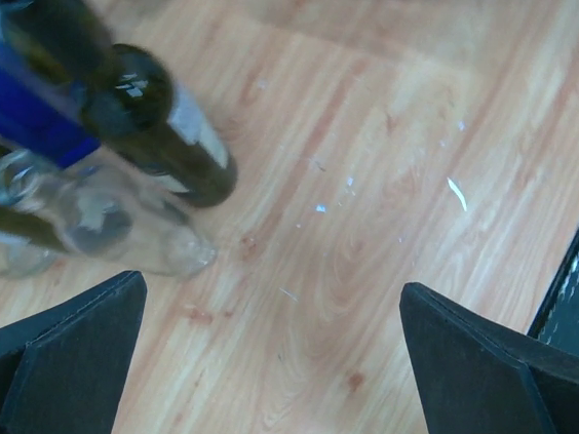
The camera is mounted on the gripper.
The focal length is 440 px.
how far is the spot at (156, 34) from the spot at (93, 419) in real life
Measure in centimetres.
around 52.5cm
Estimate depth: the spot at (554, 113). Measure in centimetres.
around 45.2cm
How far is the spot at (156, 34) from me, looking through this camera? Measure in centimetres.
around 54.2cm
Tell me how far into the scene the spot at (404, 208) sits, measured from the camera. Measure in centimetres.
around 45.1cm
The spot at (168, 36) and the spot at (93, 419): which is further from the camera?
the spot at (168, 36)
